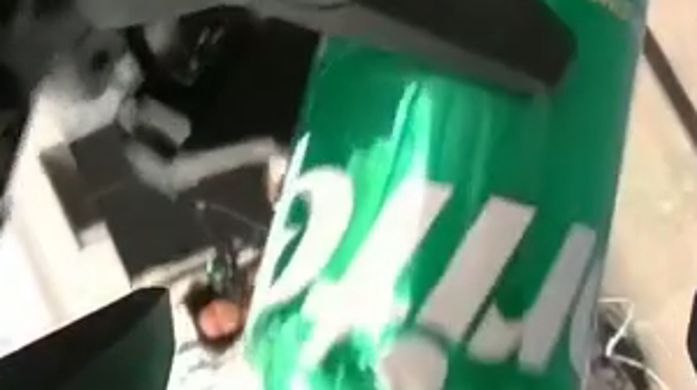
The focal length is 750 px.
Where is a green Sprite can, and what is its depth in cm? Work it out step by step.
Pixel: (426, 295)
Edge pixels: (295, 144), (609, 212)
Apparent span = sqrt((609 - 295)^2 + (212 - 144)^2) = 321 px
True span ≈ 5.3 cm
Depth = focal length * true span / apparent span = 750 * 5.3 / 321 = 12.4 cm
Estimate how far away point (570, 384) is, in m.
0.119
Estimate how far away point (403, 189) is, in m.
0.115
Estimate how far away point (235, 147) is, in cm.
18.6
